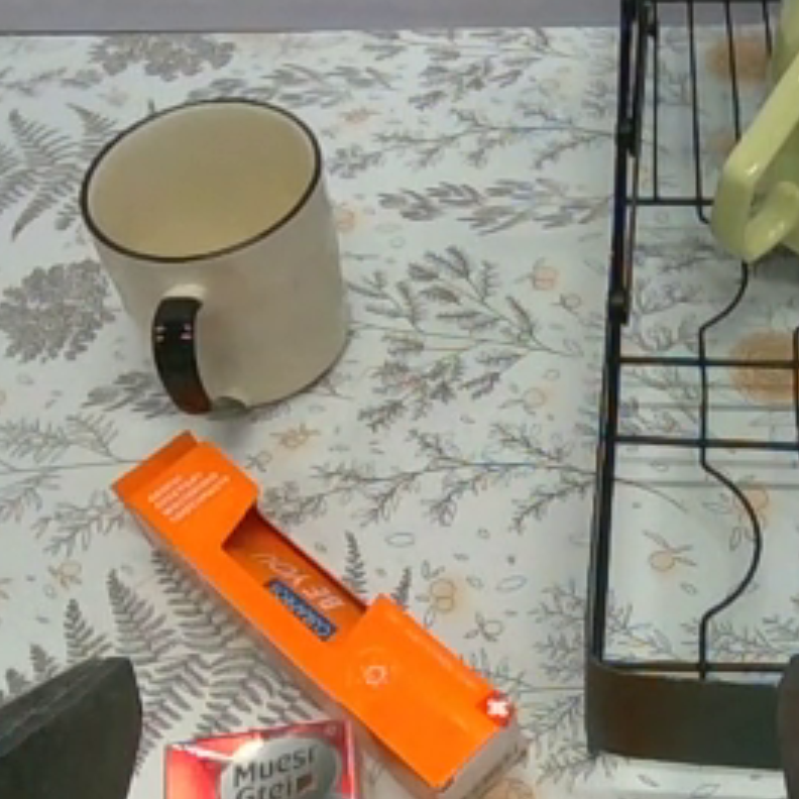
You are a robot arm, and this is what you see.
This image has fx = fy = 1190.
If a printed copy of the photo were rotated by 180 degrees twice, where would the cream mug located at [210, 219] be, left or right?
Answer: Left.
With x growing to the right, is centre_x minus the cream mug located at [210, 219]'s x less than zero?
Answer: No.
